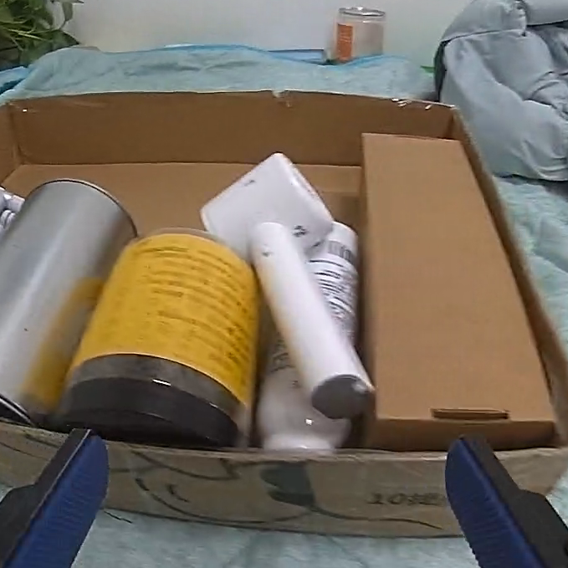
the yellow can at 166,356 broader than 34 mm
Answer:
Yes.
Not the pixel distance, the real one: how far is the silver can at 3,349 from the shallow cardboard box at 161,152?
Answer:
Approx. 32.2 cm.
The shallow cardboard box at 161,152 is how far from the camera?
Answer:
Approx. 48.4 cm.
